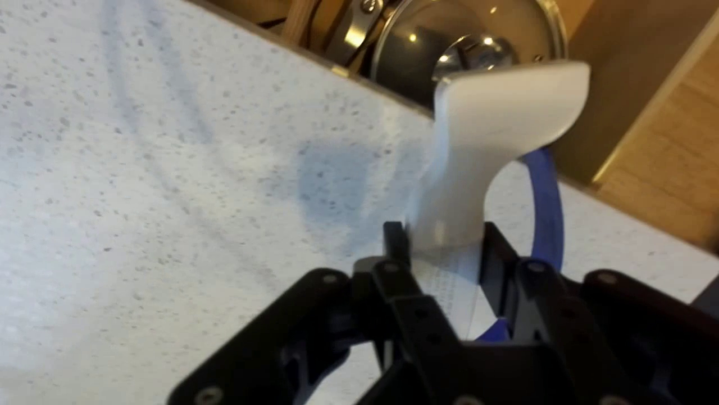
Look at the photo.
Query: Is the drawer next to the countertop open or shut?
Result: Open
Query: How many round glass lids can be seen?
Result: One
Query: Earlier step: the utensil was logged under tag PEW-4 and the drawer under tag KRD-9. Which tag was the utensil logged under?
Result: PEW-4
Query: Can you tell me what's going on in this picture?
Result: A black gripper holds a white, flat-ended utensil over a speckled white countertop, beside an open drawer with a glass lid inside.
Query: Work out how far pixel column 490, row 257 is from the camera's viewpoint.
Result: 0.147 meters
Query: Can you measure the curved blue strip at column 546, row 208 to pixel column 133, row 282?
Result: 0.239 meters
